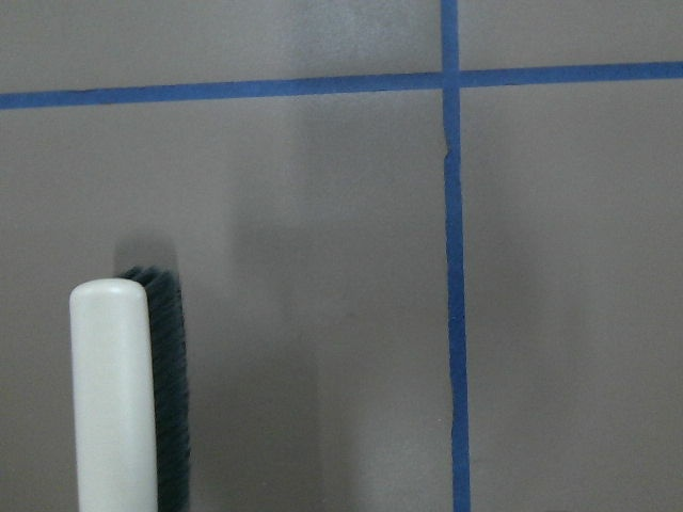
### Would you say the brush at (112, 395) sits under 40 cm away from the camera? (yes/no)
yes

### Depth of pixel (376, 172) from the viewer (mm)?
296 mm

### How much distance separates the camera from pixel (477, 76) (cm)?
29.4 cm

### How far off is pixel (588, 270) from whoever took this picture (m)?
0.290 m

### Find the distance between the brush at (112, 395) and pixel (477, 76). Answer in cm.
26.9 cm

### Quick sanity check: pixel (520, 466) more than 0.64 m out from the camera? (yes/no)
no

